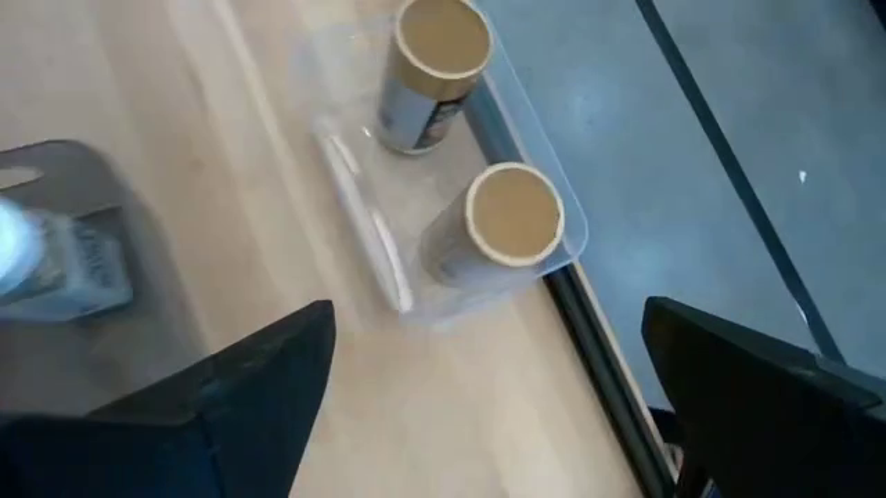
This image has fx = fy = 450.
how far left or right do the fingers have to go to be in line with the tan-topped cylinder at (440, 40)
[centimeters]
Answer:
1.1 left
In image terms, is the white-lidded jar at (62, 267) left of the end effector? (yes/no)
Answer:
Yes.
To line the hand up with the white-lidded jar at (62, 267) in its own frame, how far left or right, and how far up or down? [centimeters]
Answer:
19.6 left, 3.0 down
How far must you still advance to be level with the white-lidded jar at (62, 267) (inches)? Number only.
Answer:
4.1
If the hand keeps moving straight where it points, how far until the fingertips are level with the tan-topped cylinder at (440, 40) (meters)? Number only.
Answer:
0.200
